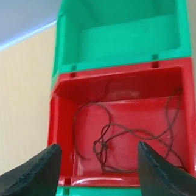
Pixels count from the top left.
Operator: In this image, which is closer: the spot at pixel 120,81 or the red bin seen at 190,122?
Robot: the red bin seen at 190,122
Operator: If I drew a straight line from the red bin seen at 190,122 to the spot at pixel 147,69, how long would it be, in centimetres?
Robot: approximately 6.6 centimetres
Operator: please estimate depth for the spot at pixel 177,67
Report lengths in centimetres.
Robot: approximately 23.1 centimetres
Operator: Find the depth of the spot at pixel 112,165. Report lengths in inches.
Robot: approximately 11.5 inches
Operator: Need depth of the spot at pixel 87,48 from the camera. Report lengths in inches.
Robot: approximately 14.1 inches
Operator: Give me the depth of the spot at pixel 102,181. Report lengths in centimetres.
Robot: approximately 21.3 centimetres
